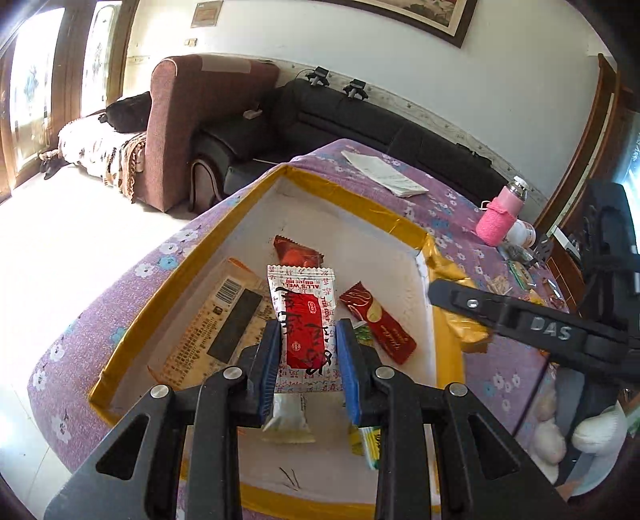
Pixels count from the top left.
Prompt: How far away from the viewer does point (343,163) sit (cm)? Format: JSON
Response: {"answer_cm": 50.5}

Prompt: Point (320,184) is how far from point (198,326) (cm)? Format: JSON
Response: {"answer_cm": 23.0}

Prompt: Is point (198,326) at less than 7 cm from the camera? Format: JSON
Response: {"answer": false}

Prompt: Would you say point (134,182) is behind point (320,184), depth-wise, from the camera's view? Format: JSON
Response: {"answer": true}

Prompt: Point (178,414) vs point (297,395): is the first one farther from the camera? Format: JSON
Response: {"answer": false}

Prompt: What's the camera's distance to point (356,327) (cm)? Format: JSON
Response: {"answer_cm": 19.4}

